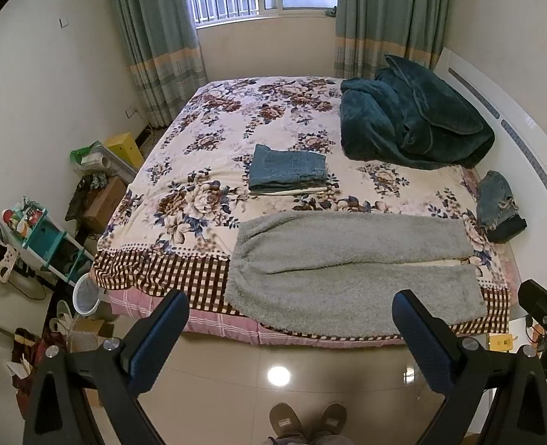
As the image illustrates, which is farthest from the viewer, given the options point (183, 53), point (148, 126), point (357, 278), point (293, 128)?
point (148, 126)

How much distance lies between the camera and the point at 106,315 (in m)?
1.035

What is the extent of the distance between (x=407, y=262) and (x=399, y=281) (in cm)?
8.2

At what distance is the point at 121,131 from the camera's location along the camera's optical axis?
1871 mm

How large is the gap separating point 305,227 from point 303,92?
1062mm

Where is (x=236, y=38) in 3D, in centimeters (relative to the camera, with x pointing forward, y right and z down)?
(158.5, -33.3, -150.9)

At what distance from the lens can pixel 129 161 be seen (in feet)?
5.624

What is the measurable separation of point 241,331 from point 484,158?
1.414 meters

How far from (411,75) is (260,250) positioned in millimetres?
1154

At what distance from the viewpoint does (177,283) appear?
783 millimetres

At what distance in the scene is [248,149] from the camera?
1134 millimetres

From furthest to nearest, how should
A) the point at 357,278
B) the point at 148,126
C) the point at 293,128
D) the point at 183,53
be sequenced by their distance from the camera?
the point at 148,126 > the point at 183,53 > the point at 293,128 > the point at 357,278

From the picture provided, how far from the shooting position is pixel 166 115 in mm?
2127

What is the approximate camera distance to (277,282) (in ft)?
2.418

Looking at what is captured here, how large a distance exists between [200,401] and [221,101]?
5.781ft

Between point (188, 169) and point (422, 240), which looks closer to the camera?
point (422, 240)

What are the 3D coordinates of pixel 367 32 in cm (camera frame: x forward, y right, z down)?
(131.6, 67.5, -142.1)

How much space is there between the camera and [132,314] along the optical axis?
2.628ft

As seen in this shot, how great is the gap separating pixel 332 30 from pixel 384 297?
1873mm

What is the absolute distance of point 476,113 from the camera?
865 mm

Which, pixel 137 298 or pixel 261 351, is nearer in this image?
pixel 137 298

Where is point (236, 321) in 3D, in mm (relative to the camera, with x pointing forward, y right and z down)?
(709, -117, 305)

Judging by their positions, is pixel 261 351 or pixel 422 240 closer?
pixel 422 240
